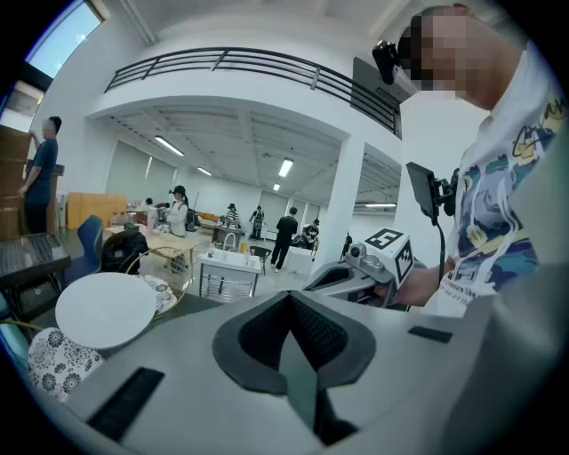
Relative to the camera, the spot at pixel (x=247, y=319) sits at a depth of 65 millimeters.
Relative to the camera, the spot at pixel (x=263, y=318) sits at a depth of 75 millimeters.
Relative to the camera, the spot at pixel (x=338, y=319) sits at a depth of 64 millimeters.
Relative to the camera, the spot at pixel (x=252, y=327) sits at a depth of 66 millimeters.
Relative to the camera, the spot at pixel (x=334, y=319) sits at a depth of 64 millimeters.
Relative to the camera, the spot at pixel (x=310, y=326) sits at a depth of 79 millimeters.
